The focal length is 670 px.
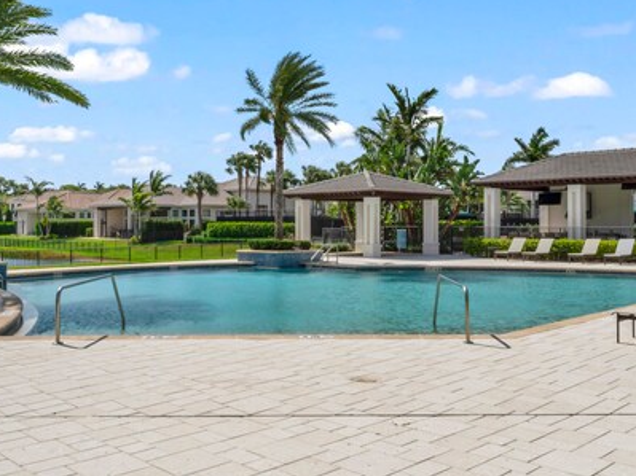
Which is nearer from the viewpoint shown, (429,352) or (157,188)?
(429,352)

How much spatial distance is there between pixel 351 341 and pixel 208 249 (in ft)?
84.4

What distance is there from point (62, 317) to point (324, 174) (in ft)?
202

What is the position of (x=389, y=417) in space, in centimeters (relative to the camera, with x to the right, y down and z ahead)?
(57, 144, 541)

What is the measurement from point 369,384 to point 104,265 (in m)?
18.9

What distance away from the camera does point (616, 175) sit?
26844mm

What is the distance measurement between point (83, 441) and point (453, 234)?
29.1m

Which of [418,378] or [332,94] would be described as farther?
[332,94]

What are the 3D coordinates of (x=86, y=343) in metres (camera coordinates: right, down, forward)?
(-2.98, 1.35, 8.82)

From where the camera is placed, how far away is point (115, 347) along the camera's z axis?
27.8ft

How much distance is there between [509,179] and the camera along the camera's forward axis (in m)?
30.3

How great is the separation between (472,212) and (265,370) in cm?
5600

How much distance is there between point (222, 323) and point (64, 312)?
387 centimetres

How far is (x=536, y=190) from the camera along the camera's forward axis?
33.6 metres

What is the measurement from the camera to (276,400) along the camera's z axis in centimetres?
594

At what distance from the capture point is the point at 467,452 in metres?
4.57

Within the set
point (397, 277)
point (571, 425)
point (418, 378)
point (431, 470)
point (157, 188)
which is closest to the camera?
point (431, 470)

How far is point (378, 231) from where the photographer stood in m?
29.7

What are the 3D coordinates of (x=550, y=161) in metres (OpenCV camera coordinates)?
(11.35, -3.74, 32.44)

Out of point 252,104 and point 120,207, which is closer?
point 252,104

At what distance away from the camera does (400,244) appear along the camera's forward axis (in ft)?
106

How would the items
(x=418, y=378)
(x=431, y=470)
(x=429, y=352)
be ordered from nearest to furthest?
(x=431, y=470) → (x=418, y=378) → (x=429, y=352)

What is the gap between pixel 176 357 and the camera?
7.86 m
